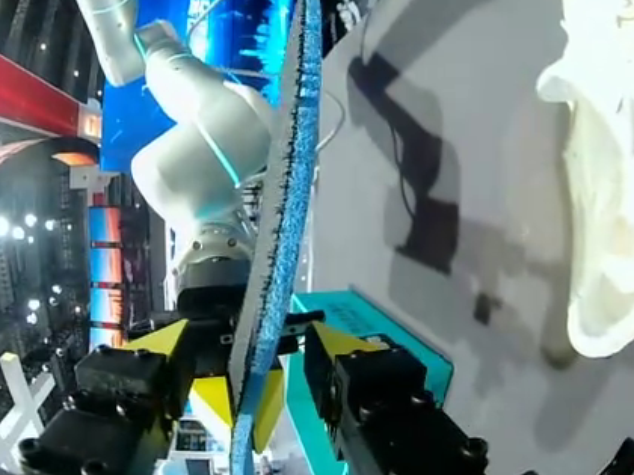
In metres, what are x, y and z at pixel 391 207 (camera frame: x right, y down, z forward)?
(0.134, -0.052, 0.561)

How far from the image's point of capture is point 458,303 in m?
0.395

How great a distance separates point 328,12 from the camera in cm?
248.3

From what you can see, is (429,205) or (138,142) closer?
(429,205)

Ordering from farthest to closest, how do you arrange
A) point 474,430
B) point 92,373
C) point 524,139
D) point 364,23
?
point 364,23
point 474,430
point 524,139
point 92,373

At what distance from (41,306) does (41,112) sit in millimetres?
3837

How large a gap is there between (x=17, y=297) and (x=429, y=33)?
663.3 centimetres

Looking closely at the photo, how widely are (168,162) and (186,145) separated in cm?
2.7

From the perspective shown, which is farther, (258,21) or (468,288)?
(258,21)

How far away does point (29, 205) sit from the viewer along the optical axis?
4.041 m

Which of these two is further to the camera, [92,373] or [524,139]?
[524,139]

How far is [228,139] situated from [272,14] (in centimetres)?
232.7

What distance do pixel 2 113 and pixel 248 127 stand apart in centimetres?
519.1

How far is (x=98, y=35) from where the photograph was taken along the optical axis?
31.6cm

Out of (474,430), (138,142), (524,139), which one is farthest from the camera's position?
(138,142)

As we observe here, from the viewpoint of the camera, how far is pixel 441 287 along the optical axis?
16.99 inches

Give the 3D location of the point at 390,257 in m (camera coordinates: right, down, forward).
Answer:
(0.133, 0.036, 0.568)

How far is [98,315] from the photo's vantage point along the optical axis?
5829 millimetres

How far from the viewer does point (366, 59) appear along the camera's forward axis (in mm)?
591

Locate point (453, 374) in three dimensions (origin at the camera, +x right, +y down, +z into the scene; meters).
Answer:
(0.195, 0.191, 0.388)

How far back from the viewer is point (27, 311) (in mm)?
4079

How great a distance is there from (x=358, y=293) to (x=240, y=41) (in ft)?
6.864

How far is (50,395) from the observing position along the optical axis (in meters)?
4.322
